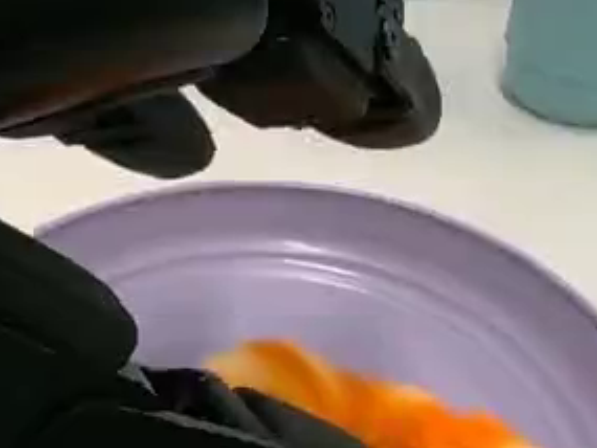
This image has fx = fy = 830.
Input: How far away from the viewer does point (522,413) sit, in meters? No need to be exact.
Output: Estimated at 0.22 meters.
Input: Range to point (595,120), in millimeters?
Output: About 361 millimeters from the camera.
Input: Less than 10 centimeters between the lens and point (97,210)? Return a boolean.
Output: false
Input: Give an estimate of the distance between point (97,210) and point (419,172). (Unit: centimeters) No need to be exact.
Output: About 14 centimeters, straight-line.
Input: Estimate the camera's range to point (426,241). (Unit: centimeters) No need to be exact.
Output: Its depth is about 26 centimeters.
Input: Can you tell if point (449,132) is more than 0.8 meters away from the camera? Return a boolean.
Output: false
